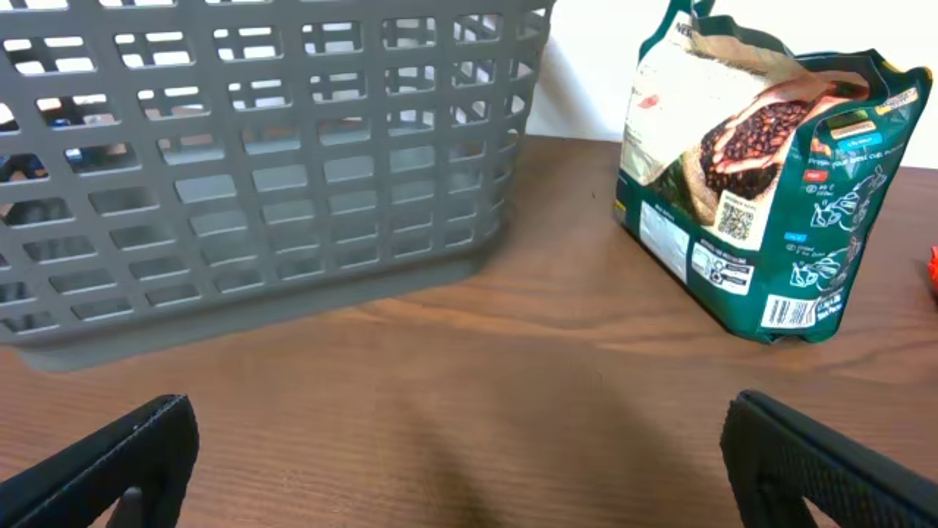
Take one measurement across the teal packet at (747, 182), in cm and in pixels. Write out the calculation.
Physical size ≈ 16.7 cm
Edge pixels: (705, 305), (791, 54)
Size in the image = √((791 - 705)² + (305 - 54)²) = 265 px
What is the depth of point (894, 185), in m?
0.525
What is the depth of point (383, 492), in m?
0.246
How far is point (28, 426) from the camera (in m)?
0.272
